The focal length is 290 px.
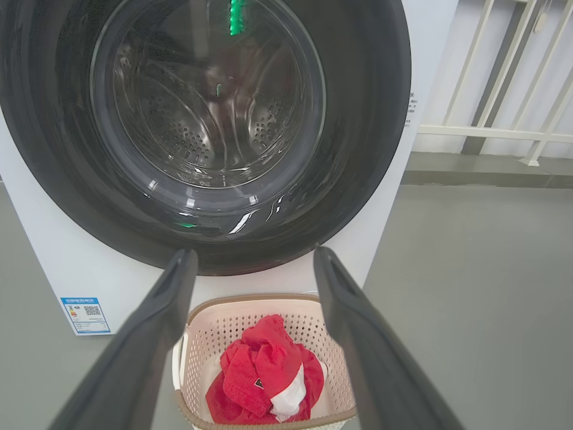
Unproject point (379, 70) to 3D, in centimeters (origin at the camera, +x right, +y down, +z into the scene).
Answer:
(10.7, -16.8, 36.2)

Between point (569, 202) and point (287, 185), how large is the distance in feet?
5.385

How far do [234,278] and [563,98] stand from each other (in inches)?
73.73

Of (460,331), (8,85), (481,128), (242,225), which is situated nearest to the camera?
(8,85)

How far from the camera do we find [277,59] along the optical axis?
15.42 inches

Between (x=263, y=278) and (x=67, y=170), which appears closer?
(x=67, y=170)

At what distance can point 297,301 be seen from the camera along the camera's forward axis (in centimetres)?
57.5

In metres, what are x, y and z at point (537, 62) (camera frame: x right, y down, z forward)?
(1.157, -0.707, 1.466)

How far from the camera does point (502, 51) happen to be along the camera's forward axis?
1.420 m

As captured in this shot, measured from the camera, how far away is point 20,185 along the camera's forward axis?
0.378 meters

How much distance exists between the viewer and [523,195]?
58.02 inches

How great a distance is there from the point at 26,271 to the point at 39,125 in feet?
2.050

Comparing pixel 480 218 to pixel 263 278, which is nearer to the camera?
pixel 263 278

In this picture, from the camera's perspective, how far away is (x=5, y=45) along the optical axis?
10.80 inches

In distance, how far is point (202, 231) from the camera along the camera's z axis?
1.462 feet

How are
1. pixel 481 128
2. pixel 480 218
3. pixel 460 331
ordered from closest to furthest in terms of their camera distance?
pixel 460 331, pixel 480 218, pixel 481 128

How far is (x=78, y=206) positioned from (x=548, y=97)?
6.710 feet

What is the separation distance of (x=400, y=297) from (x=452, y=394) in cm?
26.0

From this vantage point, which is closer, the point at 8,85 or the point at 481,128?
the point at 8,85

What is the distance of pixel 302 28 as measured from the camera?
1.148 feet

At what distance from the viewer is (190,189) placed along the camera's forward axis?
47.5 cm

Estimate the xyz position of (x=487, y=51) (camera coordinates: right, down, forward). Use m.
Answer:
(0.892, -0.731, 1.415)

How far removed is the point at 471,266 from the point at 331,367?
2.125 ft
